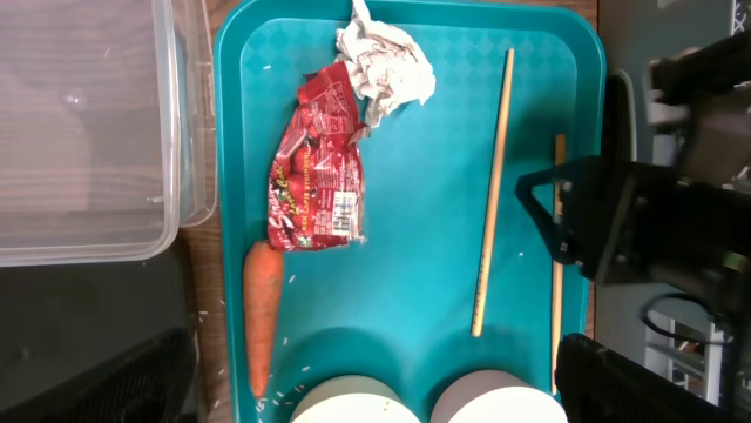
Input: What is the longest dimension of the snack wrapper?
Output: 12.7 centimeters
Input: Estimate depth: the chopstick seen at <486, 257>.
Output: 32.8 centimeters
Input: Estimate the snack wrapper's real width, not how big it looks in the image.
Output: 6.0 centimeters
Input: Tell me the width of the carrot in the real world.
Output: 2.2 centimeters
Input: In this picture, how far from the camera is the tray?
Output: 32.1 centimeters
